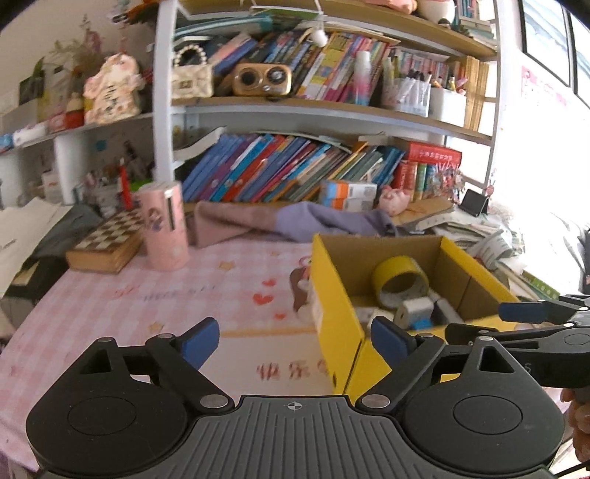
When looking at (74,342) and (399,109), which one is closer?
(74,342)

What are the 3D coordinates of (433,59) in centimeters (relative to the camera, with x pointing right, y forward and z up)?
(42.4, 61.4, 60.2)

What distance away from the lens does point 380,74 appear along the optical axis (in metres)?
0.629

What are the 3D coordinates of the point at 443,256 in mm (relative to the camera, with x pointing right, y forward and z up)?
(262, 443, -3)

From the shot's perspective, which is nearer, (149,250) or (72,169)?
(149,250)

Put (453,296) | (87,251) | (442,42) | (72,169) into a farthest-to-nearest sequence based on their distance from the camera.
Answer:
(72,169) > (442,42) > (87,251) > (453,296)

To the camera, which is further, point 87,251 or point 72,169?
point 72,169

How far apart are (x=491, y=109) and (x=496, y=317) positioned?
79.4cm

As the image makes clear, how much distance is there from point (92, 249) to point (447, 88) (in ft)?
3.163

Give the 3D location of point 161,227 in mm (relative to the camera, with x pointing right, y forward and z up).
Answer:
(-248, 463, 50)

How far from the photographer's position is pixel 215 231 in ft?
2.031

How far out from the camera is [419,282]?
1.508ft

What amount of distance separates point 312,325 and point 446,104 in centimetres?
67.1

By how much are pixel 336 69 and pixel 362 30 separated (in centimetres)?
14.4

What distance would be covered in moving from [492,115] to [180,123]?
102.3 cm

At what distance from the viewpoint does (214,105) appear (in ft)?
2.166

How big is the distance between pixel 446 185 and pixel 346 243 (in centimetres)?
52.8

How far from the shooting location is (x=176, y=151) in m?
0.632

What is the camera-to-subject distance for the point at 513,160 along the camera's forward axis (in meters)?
0.997

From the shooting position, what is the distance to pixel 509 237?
568 millimetres

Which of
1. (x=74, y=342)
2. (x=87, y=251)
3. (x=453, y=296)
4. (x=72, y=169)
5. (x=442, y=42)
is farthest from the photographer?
(x=72, y=169)

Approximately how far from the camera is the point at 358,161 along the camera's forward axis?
29.43 inches

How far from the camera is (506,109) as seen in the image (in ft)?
1.922
